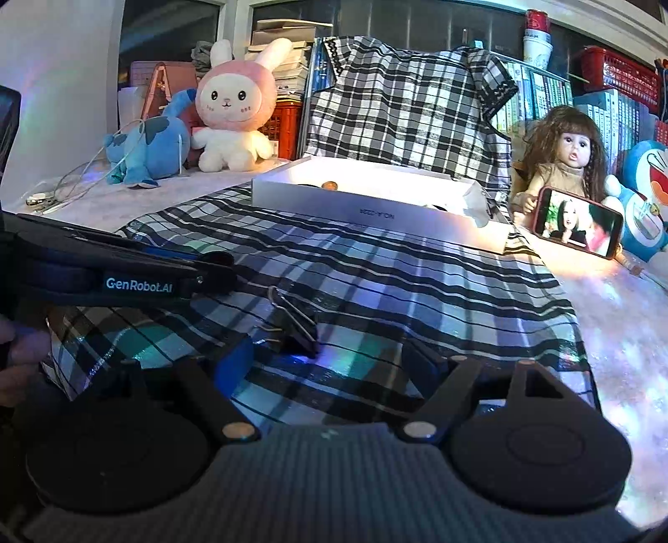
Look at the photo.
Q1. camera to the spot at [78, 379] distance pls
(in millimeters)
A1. Roughly 123 mm.

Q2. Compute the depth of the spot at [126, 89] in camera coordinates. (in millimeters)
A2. The camera is 555 mm from the spot at [126, 89].

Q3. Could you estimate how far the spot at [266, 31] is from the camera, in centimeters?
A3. It's roughly 58.2 cm from the lens.

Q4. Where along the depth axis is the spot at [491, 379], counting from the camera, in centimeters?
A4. Roughly 7.7 cm from the viewpoint.

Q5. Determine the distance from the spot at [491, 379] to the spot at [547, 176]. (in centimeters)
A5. Just about 50.5 cm.

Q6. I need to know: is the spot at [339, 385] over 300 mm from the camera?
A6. no

